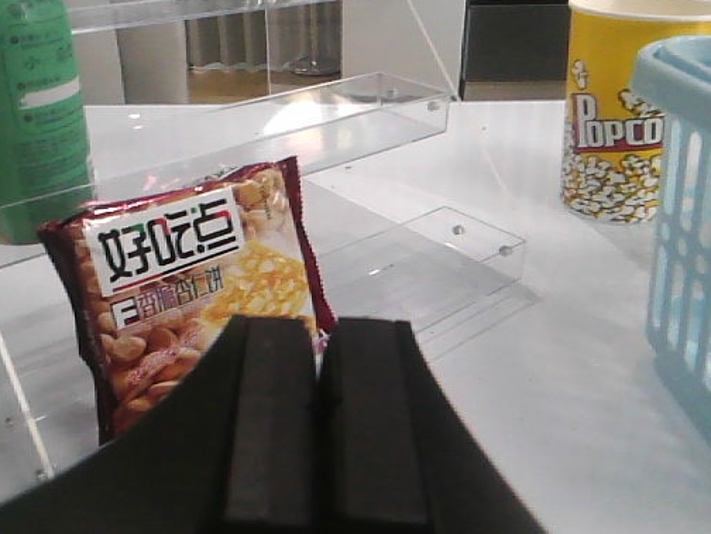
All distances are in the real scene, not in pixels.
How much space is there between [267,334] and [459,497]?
0.043 metres

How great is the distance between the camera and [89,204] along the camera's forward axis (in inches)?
13.42

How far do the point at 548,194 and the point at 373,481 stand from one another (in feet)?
2.040

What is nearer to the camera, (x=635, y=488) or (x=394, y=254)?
(x=635, y=488)

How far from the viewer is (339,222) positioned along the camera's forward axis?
60.8cm

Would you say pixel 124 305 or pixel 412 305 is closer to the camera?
pixel 124 305

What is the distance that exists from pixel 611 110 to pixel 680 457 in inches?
11.42

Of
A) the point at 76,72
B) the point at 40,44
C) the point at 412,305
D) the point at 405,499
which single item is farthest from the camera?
the point at 412,305

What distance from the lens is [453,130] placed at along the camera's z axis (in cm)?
82.4

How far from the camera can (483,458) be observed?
0.086m

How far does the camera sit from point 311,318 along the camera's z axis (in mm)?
403

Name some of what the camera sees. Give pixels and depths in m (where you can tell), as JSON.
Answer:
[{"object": "clear acrylic shelf", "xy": [151, 3]}, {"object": "green bottle", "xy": [2, 72], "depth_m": 0.302}, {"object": "dark red snack packet", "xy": [193, 284], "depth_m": 0.348}, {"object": "yellow popcorn cup", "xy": [638, 102]}]

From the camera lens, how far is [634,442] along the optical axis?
383 mm

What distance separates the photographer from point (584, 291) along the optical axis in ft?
1.684

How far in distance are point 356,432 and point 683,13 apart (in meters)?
0.599

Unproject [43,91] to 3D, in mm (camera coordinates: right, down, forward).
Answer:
(-147, -82, 315)

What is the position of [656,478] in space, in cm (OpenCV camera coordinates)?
(14.8, 10.3, 36.2)

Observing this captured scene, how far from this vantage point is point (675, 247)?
0.385 metres
